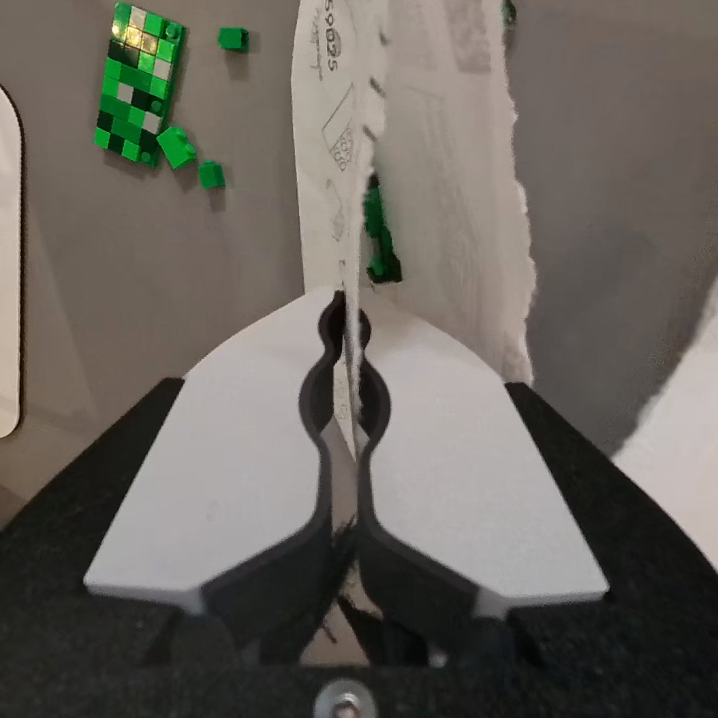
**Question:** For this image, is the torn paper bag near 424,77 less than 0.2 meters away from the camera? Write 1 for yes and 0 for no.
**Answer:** 1

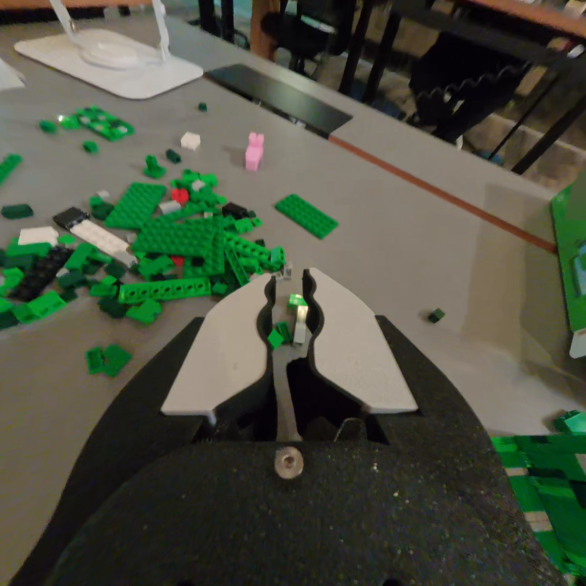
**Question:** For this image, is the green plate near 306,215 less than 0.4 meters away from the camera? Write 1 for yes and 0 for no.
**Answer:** 1

